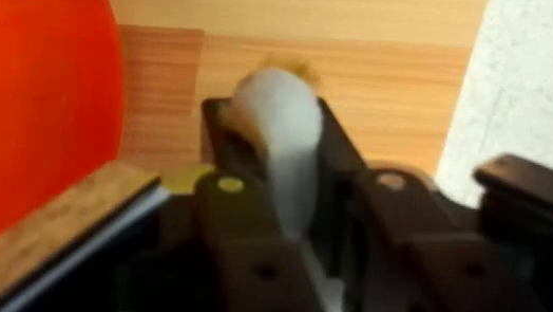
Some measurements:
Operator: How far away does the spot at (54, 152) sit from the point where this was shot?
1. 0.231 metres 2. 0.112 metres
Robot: 1.
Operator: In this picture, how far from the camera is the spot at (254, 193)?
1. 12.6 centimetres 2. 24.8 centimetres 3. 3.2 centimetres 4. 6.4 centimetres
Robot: 1.
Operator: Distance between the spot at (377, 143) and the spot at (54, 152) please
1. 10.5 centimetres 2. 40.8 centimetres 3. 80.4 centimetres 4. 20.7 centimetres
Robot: 1.
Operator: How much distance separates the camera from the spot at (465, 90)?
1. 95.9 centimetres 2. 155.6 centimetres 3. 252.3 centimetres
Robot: 1.
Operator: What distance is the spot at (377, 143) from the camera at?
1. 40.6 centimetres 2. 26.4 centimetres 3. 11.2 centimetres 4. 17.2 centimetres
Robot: 2.
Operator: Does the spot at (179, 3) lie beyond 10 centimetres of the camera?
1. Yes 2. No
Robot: 1.
